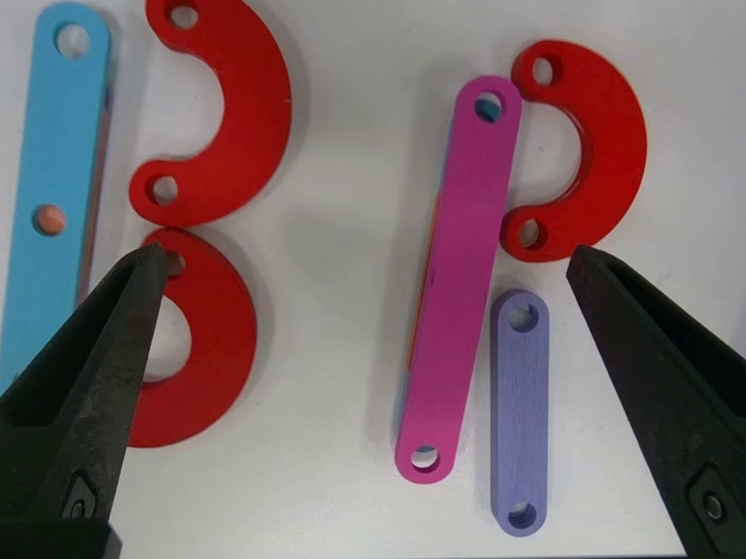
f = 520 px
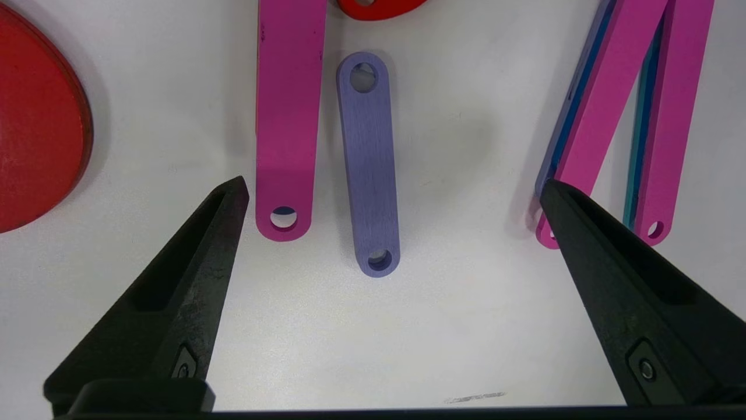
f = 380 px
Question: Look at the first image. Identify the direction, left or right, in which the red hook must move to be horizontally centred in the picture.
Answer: Left.

